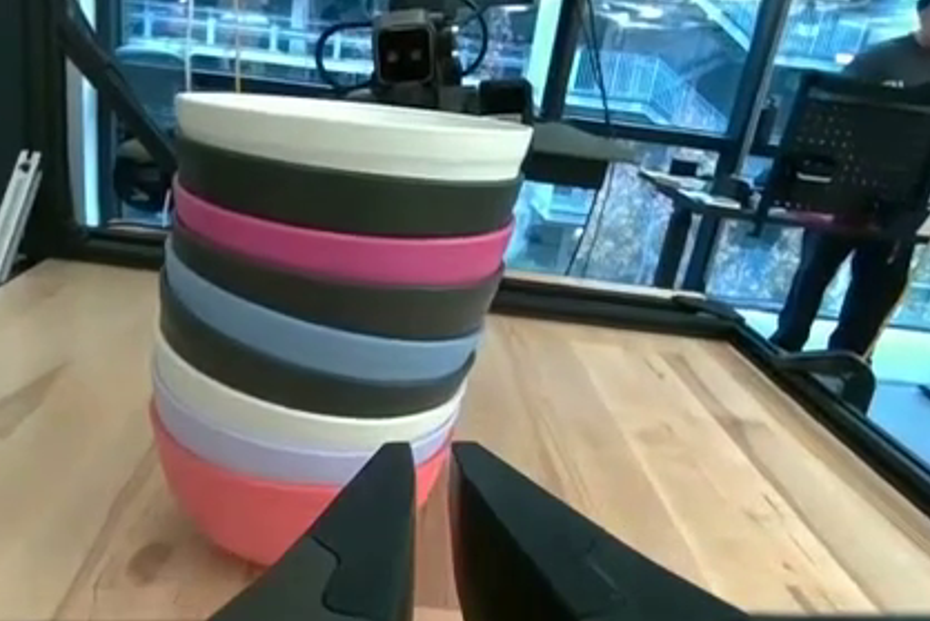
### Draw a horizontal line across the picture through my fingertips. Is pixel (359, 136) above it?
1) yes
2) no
1

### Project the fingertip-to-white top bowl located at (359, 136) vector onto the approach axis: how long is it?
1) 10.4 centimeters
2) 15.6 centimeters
2

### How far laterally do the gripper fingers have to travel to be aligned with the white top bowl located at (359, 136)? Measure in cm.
Left by 1.5 centimeters

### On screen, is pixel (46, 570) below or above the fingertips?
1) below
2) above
1

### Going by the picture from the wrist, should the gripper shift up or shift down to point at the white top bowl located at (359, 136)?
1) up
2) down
1

